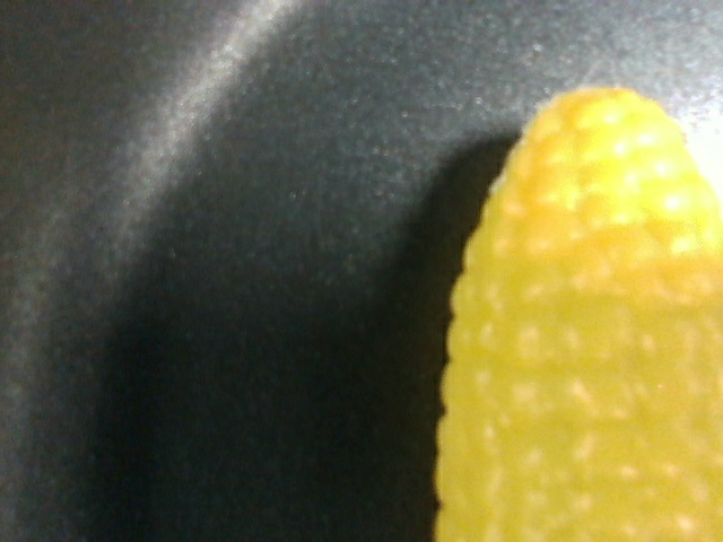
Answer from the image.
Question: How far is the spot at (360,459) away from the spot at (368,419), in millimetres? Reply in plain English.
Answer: roughly 5 mm

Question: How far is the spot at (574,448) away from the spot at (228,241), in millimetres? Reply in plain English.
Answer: roughly 48 mm

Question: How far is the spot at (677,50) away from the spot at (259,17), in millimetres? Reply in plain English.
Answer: roughly 51 mm

